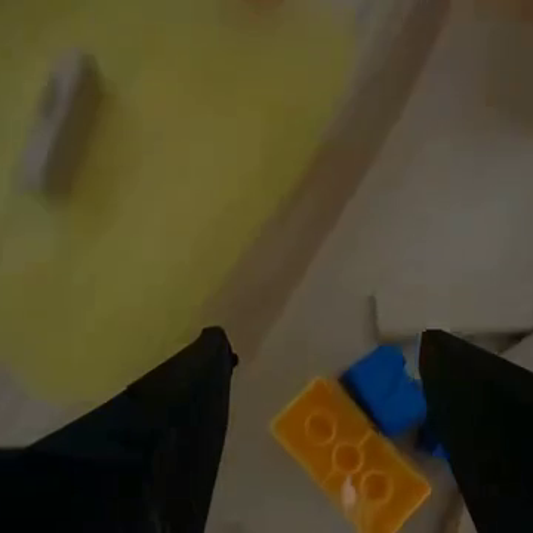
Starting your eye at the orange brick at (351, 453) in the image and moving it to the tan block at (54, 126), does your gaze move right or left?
left
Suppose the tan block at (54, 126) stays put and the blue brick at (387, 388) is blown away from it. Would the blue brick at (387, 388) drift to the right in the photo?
yes
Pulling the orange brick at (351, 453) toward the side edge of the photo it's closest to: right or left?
right
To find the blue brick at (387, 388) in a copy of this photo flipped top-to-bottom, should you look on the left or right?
right
